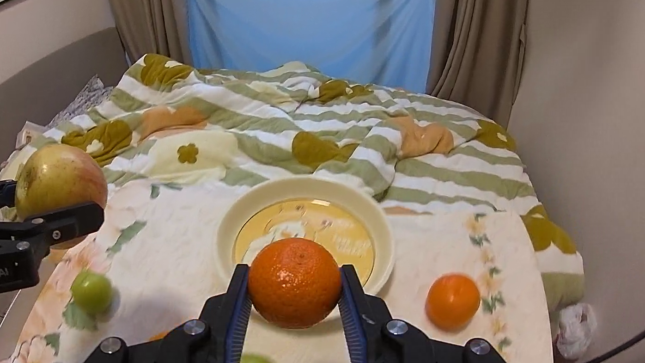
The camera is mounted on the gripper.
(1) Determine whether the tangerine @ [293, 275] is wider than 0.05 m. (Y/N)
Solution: N
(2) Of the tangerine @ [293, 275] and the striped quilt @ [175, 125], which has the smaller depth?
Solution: tangerine
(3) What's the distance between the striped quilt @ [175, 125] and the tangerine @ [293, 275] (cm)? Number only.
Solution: 91.9
